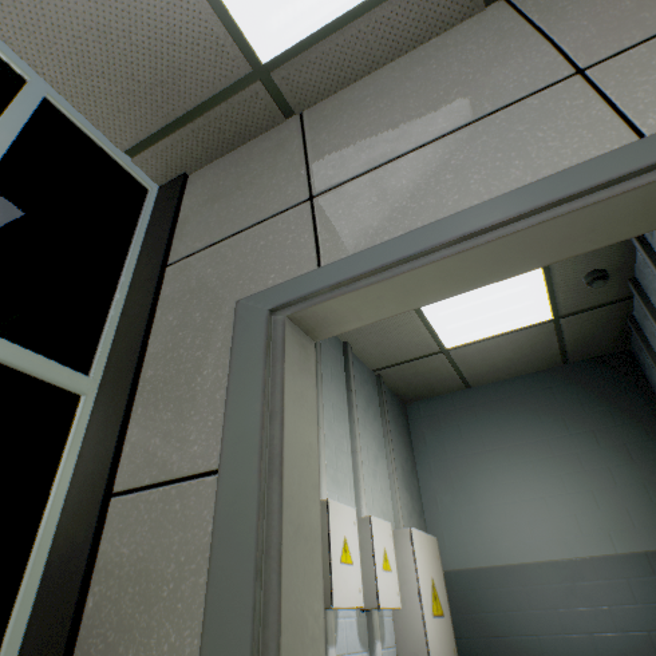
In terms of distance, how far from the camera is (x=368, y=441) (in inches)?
149

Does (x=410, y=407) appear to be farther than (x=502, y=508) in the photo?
Yes

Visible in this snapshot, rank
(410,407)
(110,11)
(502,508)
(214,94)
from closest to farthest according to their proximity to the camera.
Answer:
1. (110,11)
2. (214,94)
3. (502,508)
4. (410,407)

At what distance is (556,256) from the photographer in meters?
1.25

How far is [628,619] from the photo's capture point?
3487mm

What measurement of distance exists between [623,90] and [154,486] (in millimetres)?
1837

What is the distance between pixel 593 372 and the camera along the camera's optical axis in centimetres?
437

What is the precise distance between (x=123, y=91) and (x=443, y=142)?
1.53 meters

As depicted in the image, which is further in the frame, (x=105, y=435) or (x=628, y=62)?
(x=105, y=435)

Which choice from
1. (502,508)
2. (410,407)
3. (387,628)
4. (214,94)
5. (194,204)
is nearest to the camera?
(214,94)

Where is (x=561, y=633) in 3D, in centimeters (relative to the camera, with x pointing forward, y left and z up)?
(363, -187, -243)

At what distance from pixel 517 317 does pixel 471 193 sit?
8.96 feet

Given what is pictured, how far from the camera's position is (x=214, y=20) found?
172cm

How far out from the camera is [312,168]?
5.89 ft

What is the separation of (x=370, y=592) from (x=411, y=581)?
0.61m

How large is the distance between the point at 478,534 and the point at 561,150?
395cm

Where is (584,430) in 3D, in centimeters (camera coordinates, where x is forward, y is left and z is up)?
(418, -244, -96)

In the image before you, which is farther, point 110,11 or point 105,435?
point 110,11

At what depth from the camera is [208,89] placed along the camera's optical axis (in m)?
1.96

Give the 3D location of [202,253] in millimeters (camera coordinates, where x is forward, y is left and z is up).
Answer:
(1886, 560, 338)

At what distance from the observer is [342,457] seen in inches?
127

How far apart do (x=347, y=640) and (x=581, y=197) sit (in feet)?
8.63

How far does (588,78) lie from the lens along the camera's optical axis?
129 centimetres
